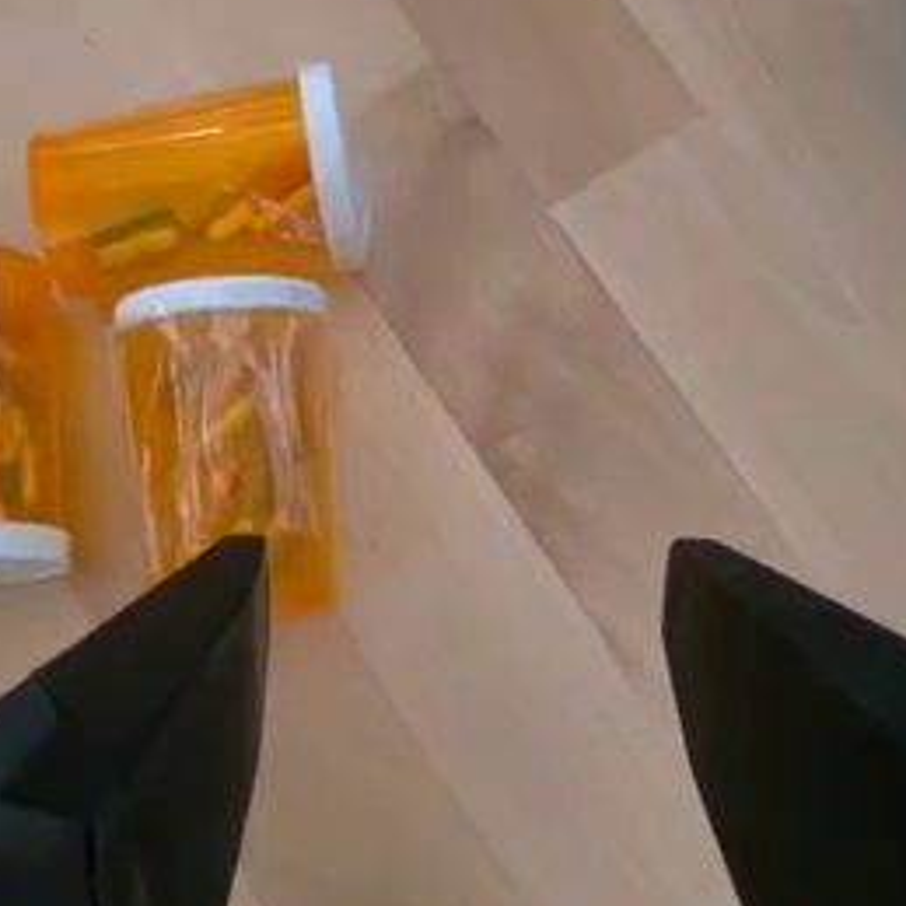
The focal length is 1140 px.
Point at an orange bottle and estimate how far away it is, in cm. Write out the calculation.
Pixel: (190, 190)
Endpoints: (39, 243), (347, 163)
Apparent size = sqrt((347 - 39)**2 + (243 - 163)**2) = 318 px
Real size ~ 6.7 cm
Depth = focal length * real size / apparent size = 1140 * 6.7 / 318 = 24.0 cm
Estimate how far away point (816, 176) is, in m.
0.270
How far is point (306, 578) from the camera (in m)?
0.230
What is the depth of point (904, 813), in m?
0.067
